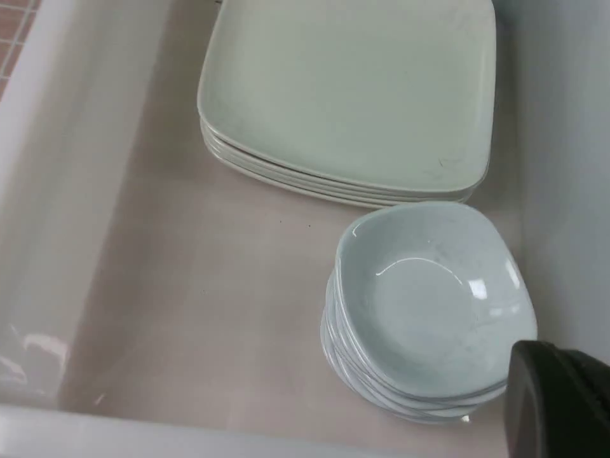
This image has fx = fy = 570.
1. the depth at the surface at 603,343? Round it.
36 cm
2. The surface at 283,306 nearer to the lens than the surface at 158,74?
yes
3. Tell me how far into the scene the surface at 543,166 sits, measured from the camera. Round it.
48 cm
